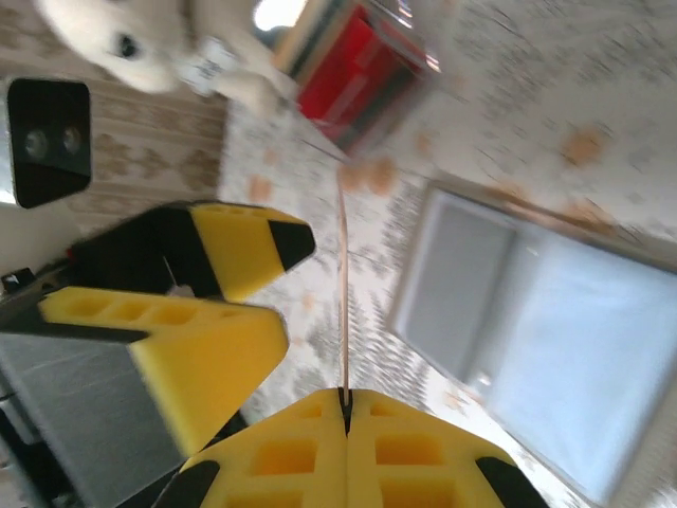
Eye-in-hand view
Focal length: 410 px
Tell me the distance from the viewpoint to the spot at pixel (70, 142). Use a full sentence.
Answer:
The distance between the lens and the spot at pixel (70, 142) is 15.1 centimetres.
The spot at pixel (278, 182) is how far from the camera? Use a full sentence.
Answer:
From the viewpoint of this photo, the spot at pixel (278, 182) is 45.0 centimetres away.
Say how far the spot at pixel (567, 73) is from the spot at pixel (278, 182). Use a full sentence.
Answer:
In the real scene, the spot at pixel (567, 73) and the spot at pixel (278, 182) are separated by 31.5 centimetres, point to point.
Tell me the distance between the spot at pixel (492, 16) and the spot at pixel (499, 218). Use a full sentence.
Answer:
Measured point to point, the spot at pixel (492, 16) and the spot at pixel (499, 218) are 11.3 centimetres apart.
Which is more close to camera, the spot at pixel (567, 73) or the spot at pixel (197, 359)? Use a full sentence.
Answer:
Of the spot at pixel (567, 73) and the spot at pixel (197, 359), the shallower in depth is the spot at pixel (197, 359).
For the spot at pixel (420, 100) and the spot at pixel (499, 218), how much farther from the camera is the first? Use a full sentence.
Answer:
Subtracting the depth of the spot at pixel (499, 218) from that of the spot at pixel (420, 100) gives 6.2 centimetres.
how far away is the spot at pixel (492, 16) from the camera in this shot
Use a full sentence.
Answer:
In this image, the depth of the spot at pixel (492, 16) is roughly 22.3 centimetres.
